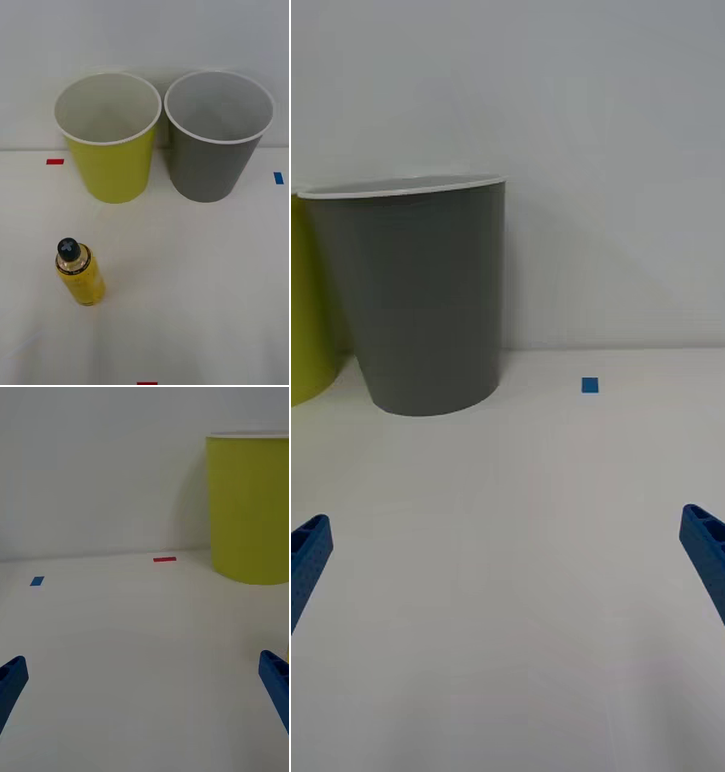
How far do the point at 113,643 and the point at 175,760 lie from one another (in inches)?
6.87

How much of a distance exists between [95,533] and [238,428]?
33.2 cm

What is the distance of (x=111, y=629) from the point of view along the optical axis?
0.432 metres

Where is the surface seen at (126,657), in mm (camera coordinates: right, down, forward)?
(-22, 94, 379)

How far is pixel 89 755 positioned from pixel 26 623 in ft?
0.804

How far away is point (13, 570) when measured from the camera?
0.621 meters

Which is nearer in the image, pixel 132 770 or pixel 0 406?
pixel 132 770

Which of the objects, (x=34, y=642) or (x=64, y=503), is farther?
(x=64, y=503)

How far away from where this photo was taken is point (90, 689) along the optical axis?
0.334 m

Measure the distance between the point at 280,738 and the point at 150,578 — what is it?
13.33 inches

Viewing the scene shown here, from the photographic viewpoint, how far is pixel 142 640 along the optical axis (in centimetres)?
40.8

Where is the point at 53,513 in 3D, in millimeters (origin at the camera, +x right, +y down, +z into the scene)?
(-177, -130, 612)

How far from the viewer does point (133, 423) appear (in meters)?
0.540

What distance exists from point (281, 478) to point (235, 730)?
32.4 centimetres

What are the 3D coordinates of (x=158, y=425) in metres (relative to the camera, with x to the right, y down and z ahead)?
(0.025, -0.272, 0.544)

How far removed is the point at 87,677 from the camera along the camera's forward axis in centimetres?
35.1

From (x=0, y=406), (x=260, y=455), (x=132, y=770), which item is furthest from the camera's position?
(x=0, y=406)

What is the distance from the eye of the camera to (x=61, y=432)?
54.2 cm

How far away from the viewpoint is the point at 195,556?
0.634 meters

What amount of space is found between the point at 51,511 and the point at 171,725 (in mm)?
466

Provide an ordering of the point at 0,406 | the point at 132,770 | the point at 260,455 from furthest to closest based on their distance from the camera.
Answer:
1. the point at 0,406
2. the point at 260,455
3. the point at 132,770

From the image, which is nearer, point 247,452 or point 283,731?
point 283,731

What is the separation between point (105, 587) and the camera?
0.541 meters
